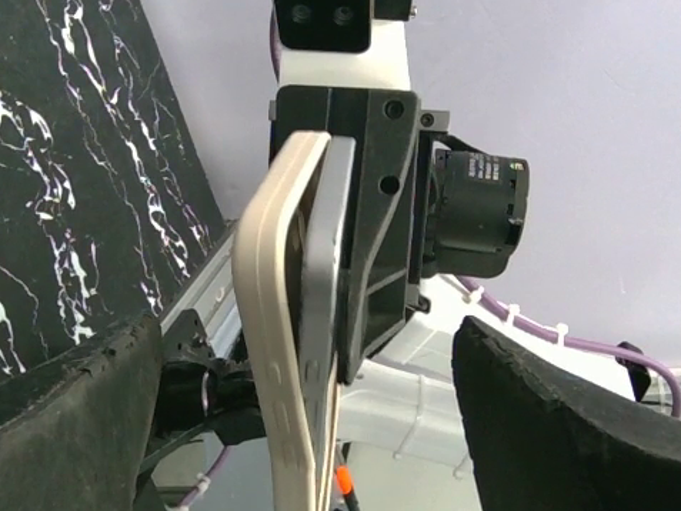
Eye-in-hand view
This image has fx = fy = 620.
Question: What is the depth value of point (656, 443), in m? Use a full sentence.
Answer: The camera is separated from point (656, 443) by 0.074 m.

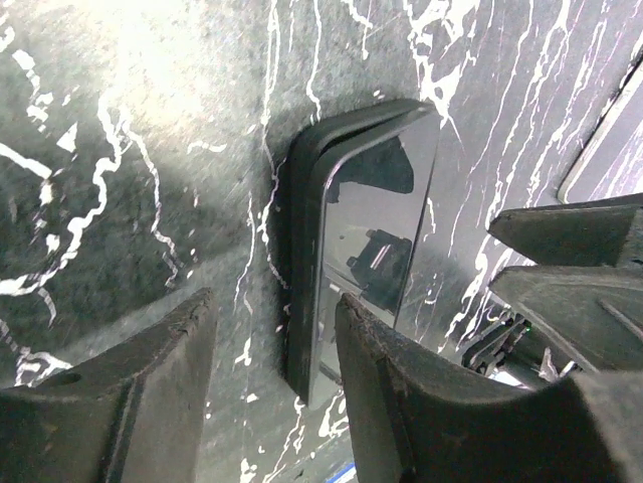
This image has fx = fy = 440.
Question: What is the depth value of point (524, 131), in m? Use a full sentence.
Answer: The camera is separated from point (524, 131) by 0.283 m.

